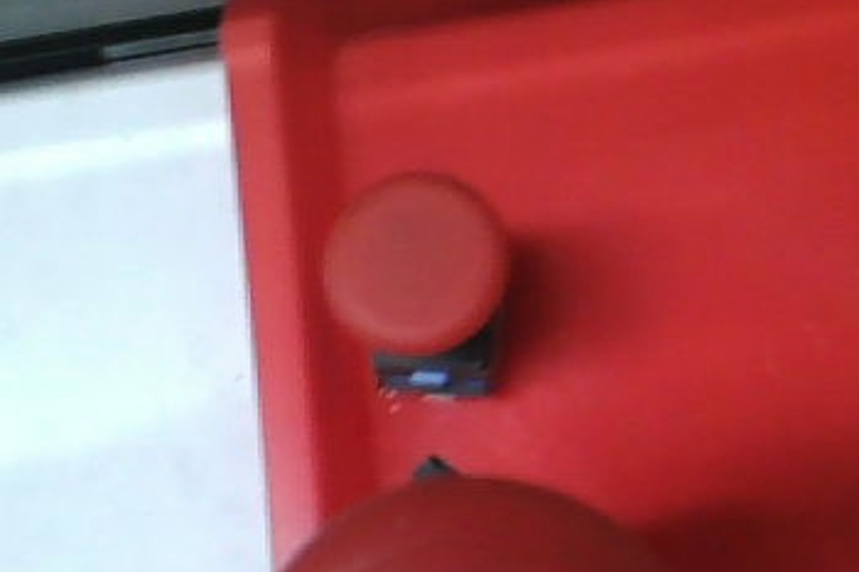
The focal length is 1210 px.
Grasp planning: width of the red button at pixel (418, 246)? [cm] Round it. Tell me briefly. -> 4 centimeters or so.
